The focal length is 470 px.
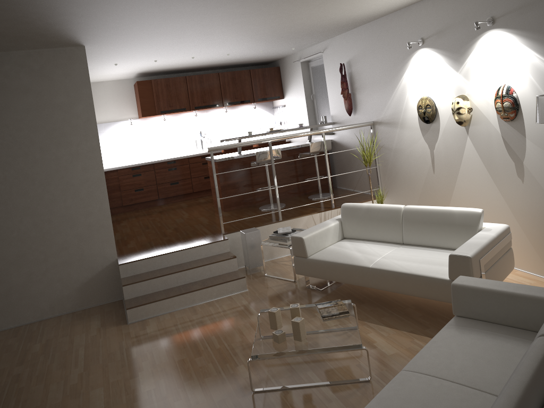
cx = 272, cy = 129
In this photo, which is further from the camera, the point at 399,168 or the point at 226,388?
the point at 399,168

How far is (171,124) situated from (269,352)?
6.36 metres

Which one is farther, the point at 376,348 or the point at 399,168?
the point at 399,168

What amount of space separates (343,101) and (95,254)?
154 inches

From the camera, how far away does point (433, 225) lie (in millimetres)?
4221

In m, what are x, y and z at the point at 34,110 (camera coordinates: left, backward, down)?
(2.48, -4.85, -0.20)

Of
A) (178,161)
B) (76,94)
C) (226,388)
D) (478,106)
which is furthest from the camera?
(178,161)

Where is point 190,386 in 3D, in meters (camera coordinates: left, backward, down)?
(0.57, -3.24, 1.79)

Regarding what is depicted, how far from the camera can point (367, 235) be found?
15.4ft

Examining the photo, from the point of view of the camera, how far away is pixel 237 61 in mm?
8420

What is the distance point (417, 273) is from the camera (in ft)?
12.2

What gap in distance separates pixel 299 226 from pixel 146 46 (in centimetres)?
292

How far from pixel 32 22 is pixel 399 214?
365cm

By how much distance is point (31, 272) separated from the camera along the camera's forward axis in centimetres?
482

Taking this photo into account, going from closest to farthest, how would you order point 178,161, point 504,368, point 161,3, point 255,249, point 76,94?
point 504,368 → point 161,3 → point 76,94 → point 255,249 → point 178,161

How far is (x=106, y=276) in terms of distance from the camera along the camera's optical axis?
5079mm

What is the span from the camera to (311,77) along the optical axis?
323 inches

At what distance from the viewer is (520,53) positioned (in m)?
4.07

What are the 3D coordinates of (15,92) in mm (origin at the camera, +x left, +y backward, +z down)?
(2644, -4789, -380)

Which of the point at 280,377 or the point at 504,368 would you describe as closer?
the point at 504,368

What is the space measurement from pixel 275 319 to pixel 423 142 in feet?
9.80

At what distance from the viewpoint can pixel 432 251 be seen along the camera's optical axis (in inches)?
161

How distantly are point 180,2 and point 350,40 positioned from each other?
336cm
